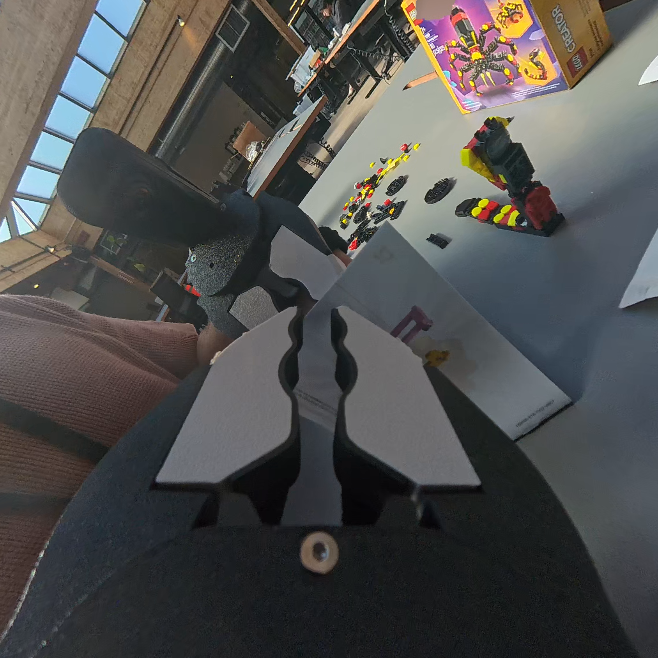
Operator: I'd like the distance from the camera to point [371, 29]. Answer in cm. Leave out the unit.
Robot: 344.8
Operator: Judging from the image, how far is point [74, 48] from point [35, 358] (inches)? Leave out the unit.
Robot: 193.8
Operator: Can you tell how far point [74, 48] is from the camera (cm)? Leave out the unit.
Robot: 331.9
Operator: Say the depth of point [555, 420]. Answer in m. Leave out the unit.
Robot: 0.164
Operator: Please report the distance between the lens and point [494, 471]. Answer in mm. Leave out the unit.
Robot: 67
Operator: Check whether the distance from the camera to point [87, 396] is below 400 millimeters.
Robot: yep
